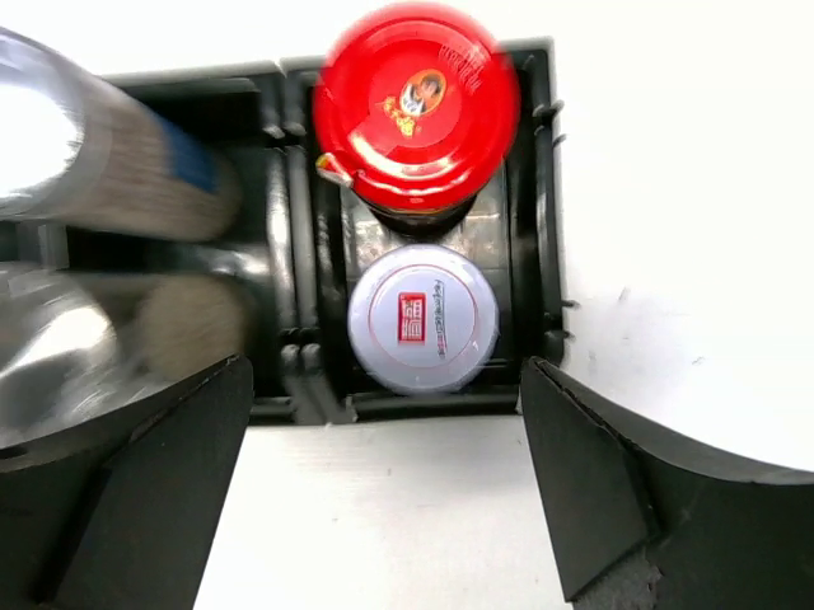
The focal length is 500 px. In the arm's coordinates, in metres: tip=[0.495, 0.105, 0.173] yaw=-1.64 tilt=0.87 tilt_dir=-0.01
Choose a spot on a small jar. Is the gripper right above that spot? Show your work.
Small jar: at (416, 98)
Spot straight below the gripper: (402, 348)
Error right in the image ≈ 0.008 m
Error up in the image ≈ 0.087 m
Image right, in the arm's axes = (cos(yaw), sin(yaw)) = (cos(-1.64), sin(-1.64)) = (-0.069, -0.998)
Image up, in the arm's axes = (-sin(yaw), cos(yaw)) = (0.998, -0.069)
Move = error right × image right + error up × image up = 0.008 × (-0.069, -0.998) + 0.087 × (0.998, -0.069) = (0.086, -0.014) m
Goal = tip + move = (0.495, 0.105) + (0.086, -0.014) = (0.581, 0.091) m
Length of the move = √(0.086² + (-0.014)²) = 0.087 m
Lined up (within 0.02 m)? 0.087 ≥ 0.02, so no
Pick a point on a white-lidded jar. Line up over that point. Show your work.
White-lidded jar: at (422, 311)
Spot straight below the gripper: (402, 348)
Error right in the image ≈ 0.009 m
Error up in the image ≈ 0.016 m
Image right, in the arm's axes = (cos(yaw), sin(yaw)) = (cos(-1.64), sin(-1.64)) = (-0.069, -0.998)
Image up, in the arm's axes = (-sin(yaw), cos(yaw)) = (0.998, -0.069)
Move = error right × image right + error up × image up = 0.009 × (-0.069, -0.998) + 0.016 × (0.998, -0.069) = (0.015, -0.010) m
Goal = tip + move = (0.495, 0.105) + (0.015, -0.010) = (0.510, 0.095) m
Length of the move = √(0.015² + (-0.010)²) = 0.018 m
Lined up to begin with (within 0.02 m)? 0.018 < 0.02, so yes
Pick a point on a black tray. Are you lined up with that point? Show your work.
Black tray: at (298, 234)
Spot straight below the gripper: (402, 348)
Error right in the image ≈ -0.050 m
Error up in the image ≈ 0.050 m
Image right, in the arm's axes = (cos(yaw), sin(yaw)) = (cos(-1.64), sin(-1.64)) = (-0.069, -0.998)
Image up, in the arm's axes = (-sin(yaw), cos(yaw)) = (0.998, -0.069)
Move = error right × image right + error up × image up = -0.050 × (-0.069, -0.998) + 0.050 × (0.998, -0.069) = (0.053, 0.046) m
Goal = tip + move = (0.495, 0.105) + (0.053, 0.046) = (0.548, 0.151) m
Length of the move = √(0.053² + 0.046²) = 0.070 m
Lined up (within 0.02 m)? 0.070 ≥ 0.02, so no
